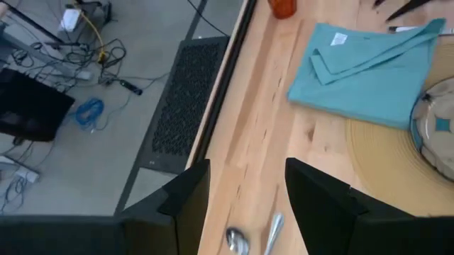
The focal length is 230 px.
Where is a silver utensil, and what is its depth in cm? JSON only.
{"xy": [237, 241], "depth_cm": 43.3}
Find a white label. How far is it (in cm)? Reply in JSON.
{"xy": [339, 39], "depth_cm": 52.6}
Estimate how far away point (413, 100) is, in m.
0.407
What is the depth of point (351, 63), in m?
0.481
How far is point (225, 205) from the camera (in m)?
0.488
